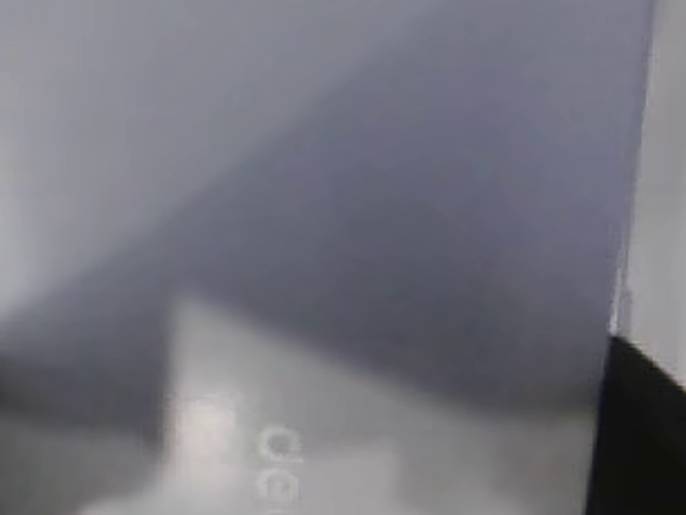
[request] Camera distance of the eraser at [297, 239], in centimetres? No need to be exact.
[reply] 10 cm
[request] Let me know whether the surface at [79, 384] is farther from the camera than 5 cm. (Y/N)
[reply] Y
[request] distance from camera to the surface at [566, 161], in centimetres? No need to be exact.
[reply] 10 cm
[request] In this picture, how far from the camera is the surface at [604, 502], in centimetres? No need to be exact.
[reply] 11 cm
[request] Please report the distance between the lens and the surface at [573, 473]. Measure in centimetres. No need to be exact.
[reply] 11 cm
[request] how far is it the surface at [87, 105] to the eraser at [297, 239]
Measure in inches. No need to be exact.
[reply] 1 in
